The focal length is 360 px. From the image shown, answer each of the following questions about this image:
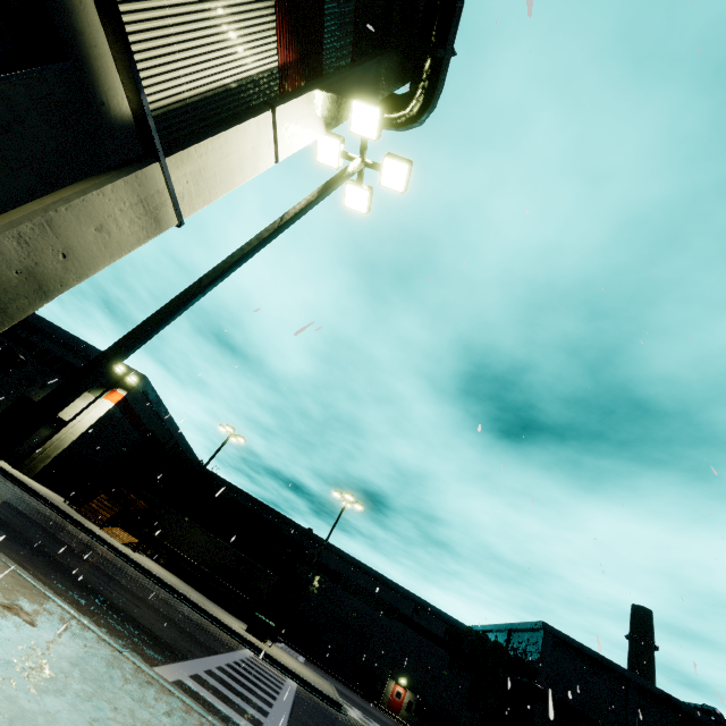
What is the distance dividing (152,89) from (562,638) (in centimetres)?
5923

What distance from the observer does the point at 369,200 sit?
9.23 m

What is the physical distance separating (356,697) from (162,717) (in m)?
38.6

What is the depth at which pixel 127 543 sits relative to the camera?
78.8 ft

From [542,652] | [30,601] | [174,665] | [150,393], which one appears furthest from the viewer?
[542,652]

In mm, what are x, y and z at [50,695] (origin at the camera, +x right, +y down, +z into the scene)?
(-3002, 3198, 3486)

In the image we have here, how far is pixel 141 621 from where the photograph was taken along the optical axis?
386 inches

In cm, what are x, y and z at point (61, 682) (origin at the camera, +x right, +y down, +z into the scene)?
(-318, 337, 383)

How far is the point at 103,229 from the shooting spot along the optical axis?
4.54 m

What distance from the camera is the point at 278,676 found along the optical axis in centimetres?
1566

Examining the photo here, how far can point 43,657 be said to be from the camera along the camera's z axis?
4078mm

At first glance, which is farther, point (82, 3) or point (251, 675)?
point (251, 675)

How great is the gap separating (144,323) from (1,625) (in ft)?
12.5

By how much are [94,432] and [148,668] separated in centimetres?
3208

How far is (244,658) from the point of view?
47.7ft

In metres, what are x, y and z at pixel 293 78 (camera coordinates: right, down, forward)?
(-1.28, -5.23, 6.68)

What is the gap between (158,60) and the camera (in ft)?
14.6

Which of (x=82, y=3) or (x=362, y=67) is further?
(x=362, y=67)

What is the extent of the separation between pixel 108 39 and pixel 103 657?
776 centimetres

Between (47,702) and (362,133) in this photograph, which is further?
(362,133)

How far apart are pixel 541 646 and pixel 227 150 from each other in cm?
5725

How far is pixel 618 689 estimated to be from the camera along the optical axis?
41688 mm

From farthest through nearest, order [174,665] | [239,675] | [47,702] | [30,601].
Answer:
[239,675] → [174,665] → [30,601] → [47,702]
